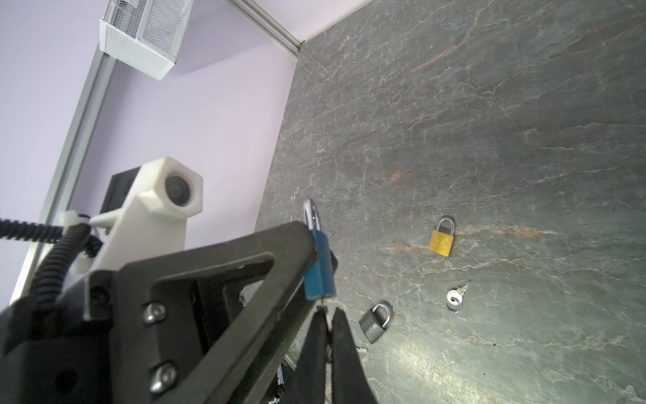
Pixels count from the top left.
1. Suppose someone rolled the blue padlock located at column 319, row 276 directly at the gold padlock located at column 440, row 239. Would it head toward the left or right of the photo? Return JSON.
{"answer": "right"}
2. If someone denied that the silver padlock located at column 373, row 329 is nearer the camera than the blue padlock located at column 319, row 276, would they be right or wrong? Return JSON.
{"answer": "right"}
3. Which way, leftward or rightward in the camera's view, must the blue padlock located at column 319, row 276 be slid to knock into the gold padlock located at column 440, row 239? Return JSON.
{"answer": "rightward"}
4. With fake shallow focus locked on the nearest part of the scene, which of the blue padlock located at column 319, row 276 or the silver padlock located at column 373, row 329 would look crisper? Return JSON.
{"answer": "the blue padlock"}
